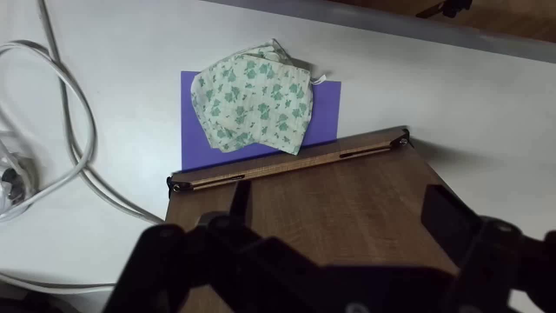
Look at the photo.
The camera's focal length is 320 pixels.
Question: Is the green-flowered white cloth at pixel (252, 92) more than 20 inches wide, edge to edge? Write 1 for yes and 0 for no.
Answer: 0

